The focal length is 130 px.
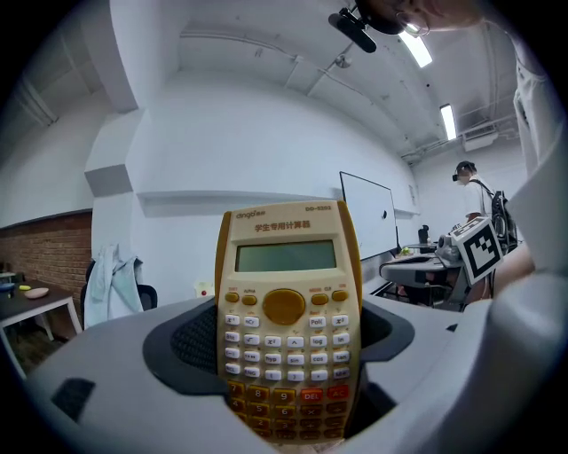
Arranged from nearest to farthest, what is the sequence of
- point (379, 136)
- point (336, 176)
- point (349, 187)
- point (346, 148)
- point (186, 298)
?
point (186, 298) < point (349, 187) < point (336, 176) < point (346, 148) < point (379, 136)

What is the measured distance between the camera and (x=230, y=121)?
3.127ft

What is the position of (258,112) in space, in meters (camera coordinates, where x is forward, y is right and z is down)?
(1.085, -0.259, -1.150)

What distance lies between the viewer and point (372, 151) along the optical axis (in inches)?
79.90

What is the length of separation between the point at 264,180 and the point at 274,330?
107.9 cm

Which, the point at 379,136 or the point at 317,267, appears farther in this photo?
the point at 379,136

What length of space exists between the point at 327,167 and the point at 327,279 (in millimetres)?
1558

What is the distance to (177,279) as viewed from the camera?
32.06 inches

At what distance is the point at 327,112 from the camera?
158.6 cm

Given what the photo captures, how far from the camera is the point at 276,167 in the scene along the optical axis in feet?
3.626

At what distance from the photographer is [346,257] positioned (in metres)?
0.082

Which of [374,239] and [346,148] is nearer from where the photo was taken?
[374,239]

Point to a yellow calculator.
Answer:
(286, 328)

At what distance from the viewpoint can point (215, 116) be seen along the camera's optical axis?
0.893 metres

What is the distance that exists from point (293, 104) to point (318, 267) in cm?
197.3

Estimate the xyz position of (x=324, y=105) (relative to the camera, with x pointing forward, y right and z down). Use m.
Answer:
(1.596, 0.613, -1.883)

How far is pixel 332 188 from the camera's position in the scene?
138.6cm

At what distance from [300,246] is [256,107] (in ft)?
5.251
